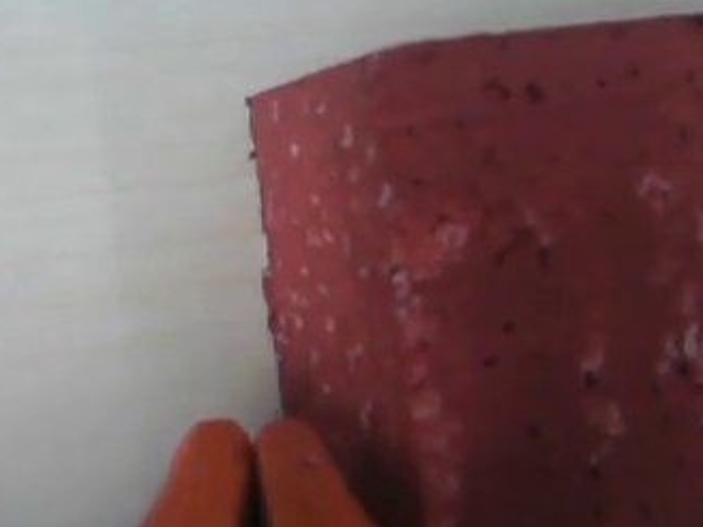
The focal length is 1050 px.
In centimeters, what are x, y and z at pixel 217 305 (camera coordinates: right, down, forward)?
(-1.9, 0.6, 15.1)

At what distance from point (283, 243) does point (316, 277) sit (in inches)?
0.53

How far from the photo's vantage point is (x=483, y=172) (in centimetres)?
10.5

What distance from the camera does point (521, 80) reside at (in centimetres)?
10.6

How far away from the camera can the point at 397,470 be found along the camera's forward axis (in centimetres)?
11.1

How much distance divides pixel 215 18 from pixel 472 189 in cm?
6.0

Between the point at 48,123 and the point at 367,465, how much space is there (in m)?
0.064

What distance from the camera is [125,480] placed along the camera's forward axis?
0.147m

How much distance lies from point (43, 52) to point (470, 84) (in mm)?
65

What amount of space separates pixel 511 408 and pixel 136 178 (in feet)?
0.214

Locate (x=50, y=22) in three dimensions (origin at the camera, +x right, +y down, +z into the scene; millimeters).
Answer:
(-41, -33, 141)

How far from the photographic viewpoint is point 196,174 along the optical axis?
149 millimetres

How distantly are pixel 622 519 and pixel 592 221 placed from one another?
0.030 meters

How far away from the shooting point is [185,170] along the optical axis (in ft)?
0.486

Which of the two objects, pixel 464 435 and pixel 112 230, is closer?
pixel 464 435

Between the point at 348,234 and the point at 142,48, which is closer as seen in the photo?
the point at 348,234

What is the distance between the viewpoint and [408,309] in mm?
103

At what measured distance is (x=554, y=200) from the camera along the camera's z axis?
10.8 cm

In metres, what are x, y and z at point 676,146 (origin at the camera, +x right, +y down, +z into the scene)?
(0.033, -0.012, 0.113)

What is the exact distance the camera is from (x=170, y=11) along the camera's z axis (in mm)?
146

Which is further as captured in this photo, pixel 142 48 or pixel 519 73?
pixel 142 48
